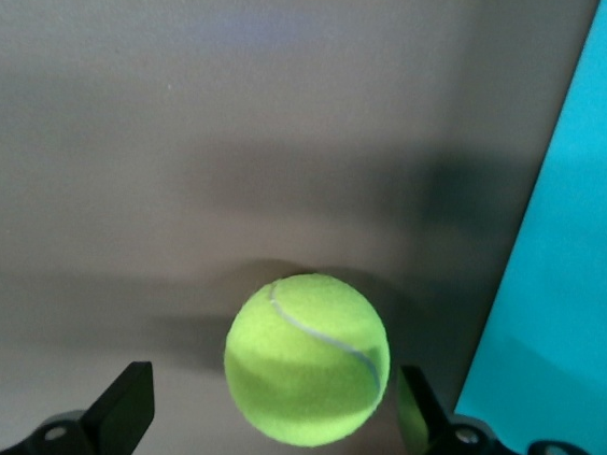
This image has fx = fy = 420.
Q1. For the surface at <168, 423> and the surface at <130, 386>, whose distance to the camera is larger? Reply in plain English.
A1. For the surface at <168, 423> versus the surface at <130, 386>, the deeper object is the surface at <168, 423>.

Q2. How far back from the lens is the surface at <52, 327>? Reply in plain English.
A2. The distance from the camera to the surface at <52, 327> is 19.0 centimetres.

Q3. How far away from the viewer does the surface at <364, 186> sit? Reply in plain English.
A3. In camera coordinates, the surface at <364, 186> has a depth of 18.2 centimetres.

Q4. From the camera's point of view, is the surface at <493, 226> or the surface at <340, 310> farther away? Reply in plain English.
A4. Of the pair the surface at <340, 310> and the surface at <493, 226>, the one farther out is the surface at <493, 226>.

